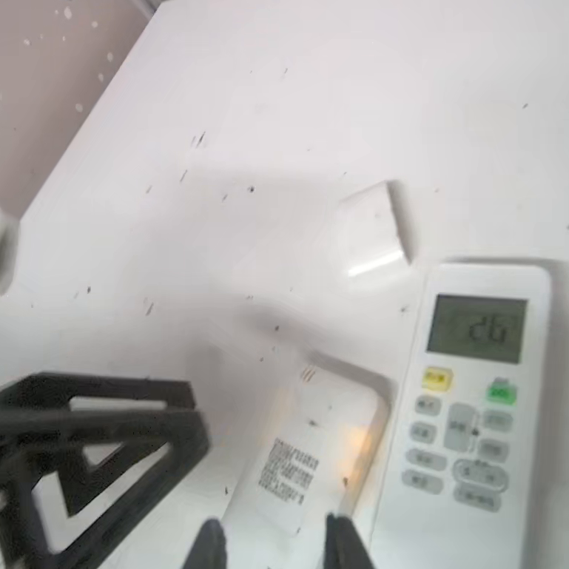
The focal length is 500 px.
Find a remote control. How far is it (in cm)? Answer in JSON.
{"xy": [450, 527], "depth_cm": 18.3}
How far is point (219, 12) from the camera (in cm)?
54.6
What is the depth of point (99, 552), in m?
0.162
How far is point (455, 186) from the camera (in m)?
0.273
